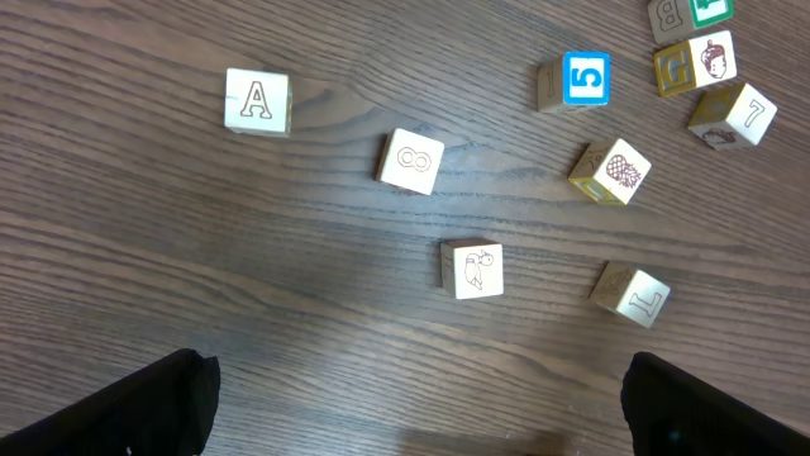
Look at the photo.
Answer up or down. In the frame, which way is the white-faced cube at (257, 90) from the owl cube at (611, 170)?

up

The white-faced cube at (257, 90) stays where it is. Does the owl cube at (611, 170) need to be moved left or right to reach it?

left

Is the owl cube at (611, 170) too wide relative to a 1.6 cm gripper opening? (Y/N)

Y

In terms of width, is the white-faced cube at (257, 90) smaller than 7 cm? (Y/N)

Y

